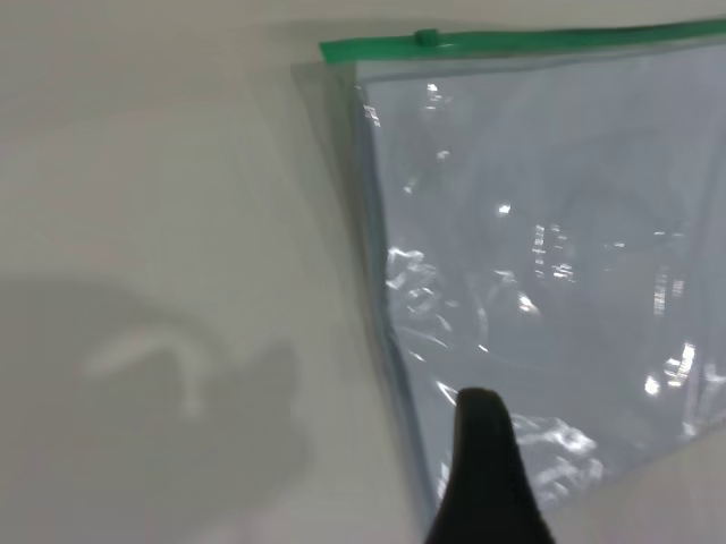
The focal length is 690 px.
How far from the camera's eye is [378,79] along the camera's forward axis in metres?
0.34

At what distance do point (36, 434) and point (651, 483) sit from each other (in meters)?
0.33

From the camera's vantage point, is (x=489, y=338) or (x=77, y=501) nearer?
(x=77, y=501)

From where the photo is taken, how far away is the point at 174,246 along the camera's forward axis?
30.1 cm

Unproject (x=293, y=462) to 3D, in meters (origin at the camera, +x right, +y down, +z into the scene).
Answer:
(-0.035, 0.082, 0.312)

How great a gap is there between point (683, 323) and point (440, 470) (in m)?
0.19

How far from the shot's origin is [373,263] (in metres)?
0.34

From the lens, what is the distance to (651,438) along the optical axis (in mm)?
406

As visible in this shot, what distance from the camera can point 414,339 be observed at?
34.5 cm

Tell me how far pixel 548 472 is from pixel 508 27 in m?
0.24

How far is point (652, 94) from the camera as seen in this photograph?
1.402 ft

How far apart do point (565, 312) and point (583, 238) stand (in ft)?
0.15

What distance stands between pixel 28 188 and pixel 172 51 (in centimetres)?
8.8

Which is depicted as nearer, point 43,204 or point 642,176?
point 43,204

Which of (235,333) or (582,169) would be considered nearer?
(235,333)

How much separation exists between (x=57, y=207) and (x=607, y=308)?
291 millimetres

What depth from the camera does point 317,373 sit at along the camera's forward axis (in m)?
0.32

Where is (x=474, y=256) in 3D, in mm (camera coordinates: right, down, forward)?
(54, -12, 363)

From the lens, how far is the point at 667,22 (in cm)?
44.3

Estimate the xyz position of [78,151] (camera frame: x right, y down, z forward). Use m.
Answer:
(-0.121, -0.053, 0.290)

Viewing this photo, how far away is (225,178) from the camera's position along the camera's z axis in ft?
1.03
